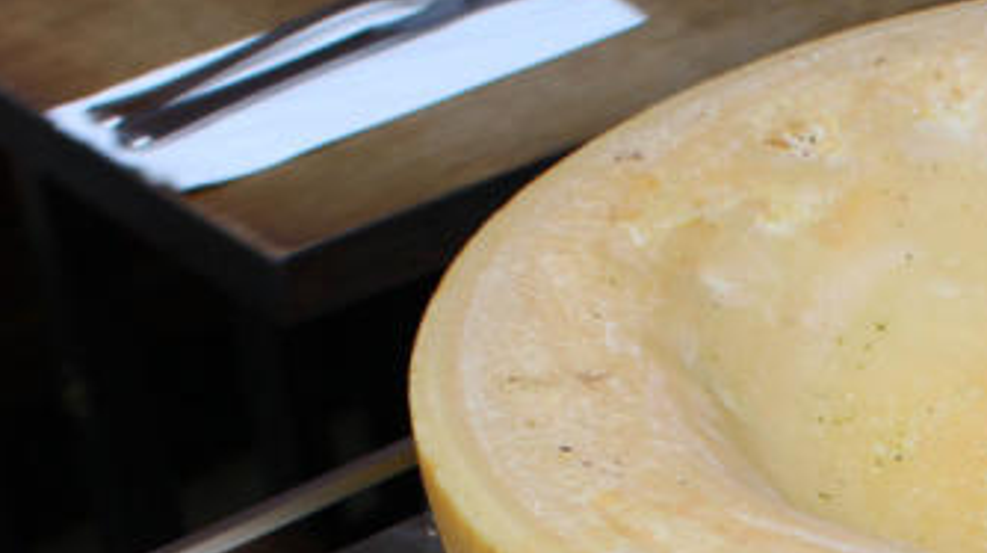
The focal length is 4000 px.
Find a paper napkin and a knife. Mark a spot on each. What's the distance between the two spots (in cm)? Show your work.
Paper napkin: at (359, 87), depth ~ 130.3 cm
Knife: at (350, 48), depth ~ 132.4 cm
Difference across the image ~ 1.7 cm
Depth difference = 132.4 - 130.3 = 2.1 cm
Total distance = sqrt(difference across the image**2 + depth difference**2) = sqrt(1.7**2 + 2.1**2) = 2.7 cm
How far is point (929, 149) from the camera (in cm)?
114.6
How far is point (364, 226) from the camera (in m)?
1.23
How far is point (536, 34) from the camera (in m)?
1.34
